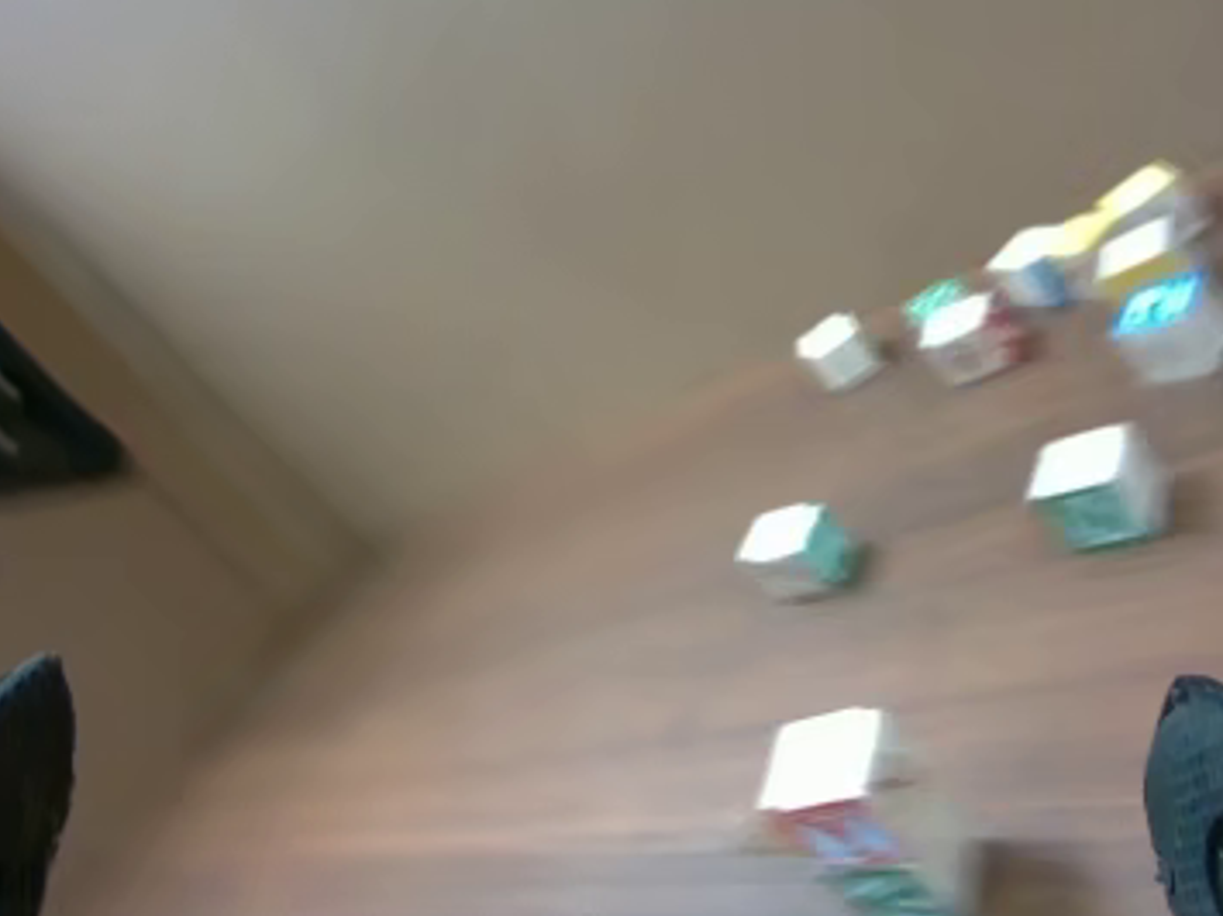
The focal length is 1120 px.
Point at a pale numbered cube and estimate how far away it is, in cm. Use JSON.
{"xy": [856, 807], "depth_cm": 30.6}
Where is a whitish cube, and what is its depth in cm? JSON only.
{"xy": [1169, 321], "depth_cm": 43.8}
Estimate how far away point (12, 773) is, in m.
0.085
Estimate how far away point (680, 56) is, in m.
0.678
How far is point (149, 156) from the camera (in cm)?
94.7
